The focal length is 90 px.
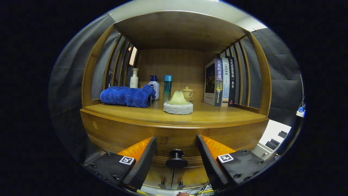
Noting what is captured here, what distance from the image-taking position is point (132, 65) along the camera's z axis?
1.499ft

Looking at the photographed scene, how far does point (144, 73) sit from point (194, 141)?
1.675 feet

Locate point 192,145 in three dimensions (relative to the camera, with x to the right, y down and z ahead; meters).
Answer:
(0.030, 0.099, 0.138)

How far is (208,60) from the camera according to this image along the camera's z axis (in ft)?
1.56

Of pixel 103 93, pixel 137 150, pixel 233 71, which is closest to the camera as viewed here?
pixel 137 150

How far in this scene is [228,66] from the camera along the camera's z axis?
0.30 m

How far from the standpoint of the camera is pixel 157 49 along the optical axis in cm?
47.6

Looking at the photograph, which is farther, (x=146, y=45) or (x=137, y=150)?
(x=146, y=45)

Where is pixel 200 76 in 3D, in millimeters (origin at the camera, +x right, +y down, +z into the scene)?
(139, -155, 491)

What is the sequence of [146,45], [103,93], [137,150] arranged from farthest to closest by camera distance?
[146,45]
[103,93]
[137,150]

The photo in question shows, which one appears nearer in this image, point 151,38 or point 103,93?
point 103,93

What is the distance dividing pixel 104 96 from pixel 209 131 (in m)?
0.32

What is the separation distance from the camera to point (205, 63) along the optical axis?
1.574ft

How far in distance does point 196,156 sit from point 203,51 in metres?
0.60

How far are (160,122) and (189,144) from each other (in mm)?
69

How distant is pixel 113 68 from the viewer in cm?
29.3

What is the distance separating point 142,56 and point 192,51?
338mm

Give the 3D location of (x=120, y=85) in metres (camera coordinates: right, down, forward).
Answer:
(-0.283, -0.078, 0.370)

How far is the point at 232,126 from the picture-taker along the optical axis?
136 millimetres

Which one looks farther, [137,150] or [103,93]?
[103,93]

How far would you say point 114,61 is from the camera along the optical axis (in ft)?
0.95

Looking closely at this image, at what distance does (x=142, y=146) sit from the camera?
101 mm

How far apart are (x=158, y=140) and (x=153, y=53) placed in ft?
1.83
